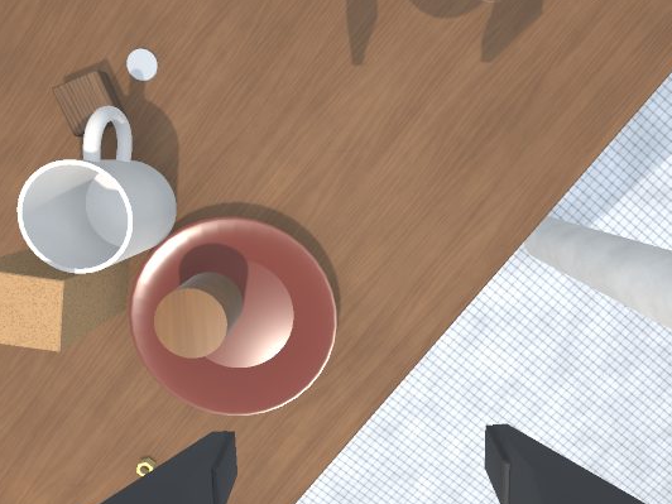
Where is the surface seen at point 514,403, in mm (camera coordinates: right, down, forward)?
(391, 331, 1107)

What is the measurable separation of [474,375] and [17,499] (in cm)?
86.1

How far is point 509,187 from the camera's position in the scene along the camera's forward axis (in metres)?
0.402

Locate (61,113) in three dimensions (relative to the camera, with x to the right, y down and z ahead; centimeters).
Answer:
(-20.9, -10.6, 40.4)

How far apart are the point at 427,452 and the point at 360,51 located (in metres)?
0.972

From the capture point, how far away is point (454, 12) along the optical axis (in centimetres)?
38.1

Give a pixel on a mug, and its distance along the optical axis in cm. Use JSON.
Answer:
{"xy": [91, 209], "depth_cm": 41.2}

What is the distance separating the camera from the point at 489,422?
1.116 meters

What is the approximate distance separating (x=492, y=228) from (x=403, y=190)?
7.8 cm

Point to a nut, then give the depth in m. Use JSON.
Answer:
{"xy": [145, 462], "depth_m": 0.445}

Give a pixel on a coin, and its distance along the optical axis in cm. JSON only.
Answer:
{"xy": [142, 65], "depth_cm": 39.4}

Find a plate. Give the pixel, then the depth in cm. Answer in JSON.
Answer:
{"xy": [265, 329], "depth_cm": 42.4}

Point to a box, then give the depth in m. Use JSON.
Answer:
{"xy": [38, 301], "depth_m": 0.328}

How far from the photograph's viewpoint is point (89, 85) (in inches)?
15.00

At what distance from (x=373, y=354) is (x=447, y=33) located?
25.9 cm

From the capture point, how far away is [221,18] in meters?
0.388

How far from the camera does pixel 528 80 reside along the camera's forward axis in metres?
0.388

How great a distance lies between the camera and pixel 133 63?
39.4 centimetres

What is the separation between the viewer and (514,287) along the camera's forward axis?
41.83 inches

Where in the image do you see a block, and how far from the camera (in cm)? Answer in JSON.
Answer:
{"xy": [86, 99], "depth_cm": 38.3}

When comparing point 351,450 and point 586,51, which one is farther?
point 351,450
